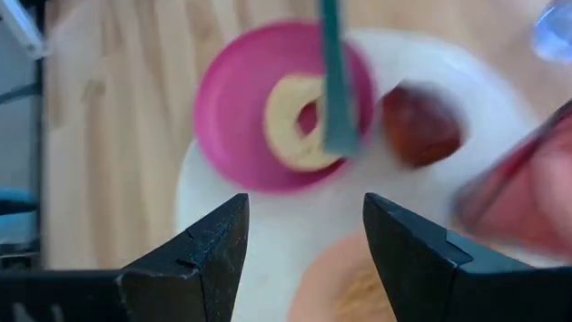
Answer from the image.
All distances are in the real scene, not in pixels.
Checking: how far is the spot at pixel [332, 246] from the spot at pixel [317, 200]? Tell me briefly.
Straight line: 4.7 centimetres.
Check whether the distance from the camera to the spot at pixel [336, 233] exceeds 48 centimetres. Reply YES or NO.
NO
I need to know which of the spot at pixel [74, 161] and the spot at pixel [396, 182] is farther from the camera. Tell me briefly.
Farther: the spot at pixel [74, 161]
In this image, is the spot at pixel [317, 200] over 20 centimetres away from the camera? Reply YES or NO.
YES
